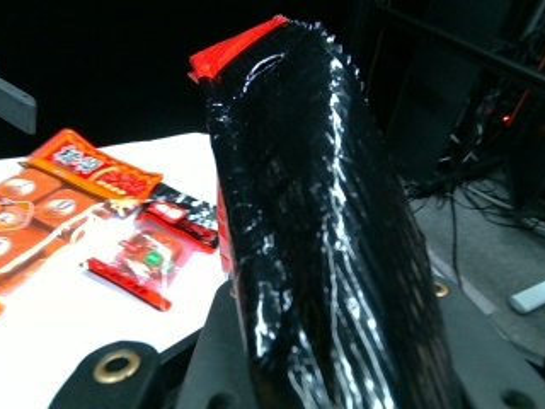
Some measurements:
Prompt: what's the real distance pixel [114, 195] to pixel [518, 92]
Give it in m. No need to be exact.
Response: about 1.90m

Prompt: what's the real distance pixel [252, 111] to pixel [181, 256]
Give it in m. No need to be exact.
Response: about 0.36m

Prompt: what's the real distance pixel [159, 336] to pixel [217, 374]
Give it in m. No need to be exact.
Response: about 0.32m

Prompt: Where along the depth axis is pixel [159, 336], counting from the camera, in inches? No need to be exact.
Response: about 14in

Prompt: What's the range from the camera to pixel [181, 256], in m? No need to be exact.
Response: about 0.42m

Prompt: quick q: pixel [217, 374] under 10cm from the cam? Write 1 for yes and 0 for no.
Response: 1

